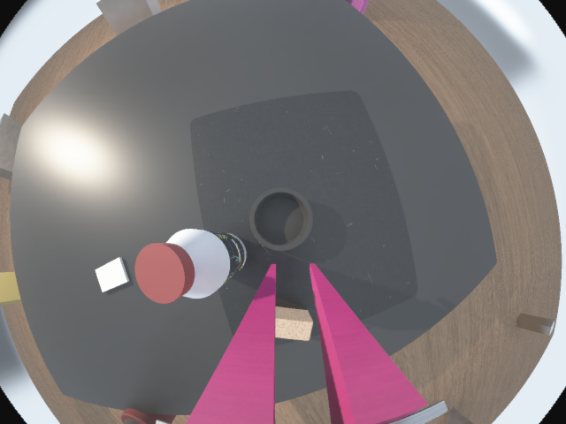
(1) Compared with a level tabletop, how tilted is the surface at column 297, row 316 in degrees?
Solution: 89
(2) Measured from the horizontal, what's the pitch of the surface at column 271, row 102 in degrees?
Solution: 3
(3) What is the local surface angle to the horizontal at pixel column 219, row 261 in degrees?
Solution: 69
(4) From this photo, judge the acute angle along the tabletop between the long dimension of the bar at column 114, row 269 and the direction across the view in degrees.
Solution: 24
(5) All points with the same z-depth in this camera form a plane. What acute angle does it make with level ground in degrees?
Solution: 8
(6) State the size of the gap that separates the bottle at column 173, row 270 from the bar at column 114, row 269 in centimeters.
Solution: 13
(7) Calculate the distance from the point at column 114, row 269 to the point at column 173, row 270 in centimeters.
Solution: 23
